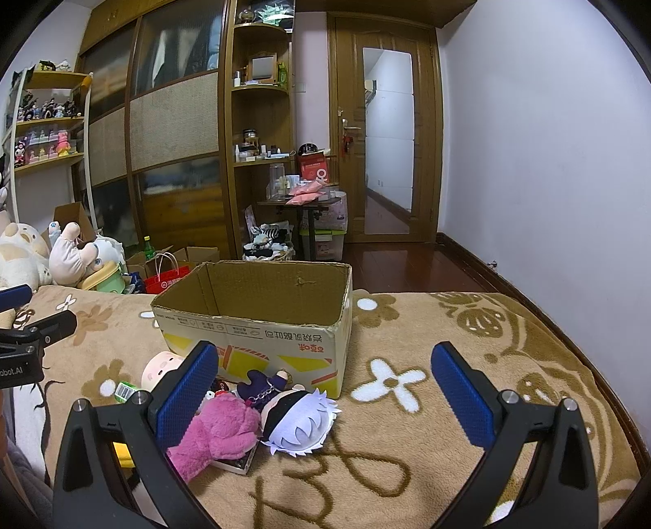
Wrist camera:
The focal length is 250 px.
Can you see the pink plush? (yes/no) yes
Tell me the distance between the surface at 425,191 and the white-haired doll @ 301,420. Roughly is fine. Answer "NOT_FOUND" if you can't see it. 2.1 metres
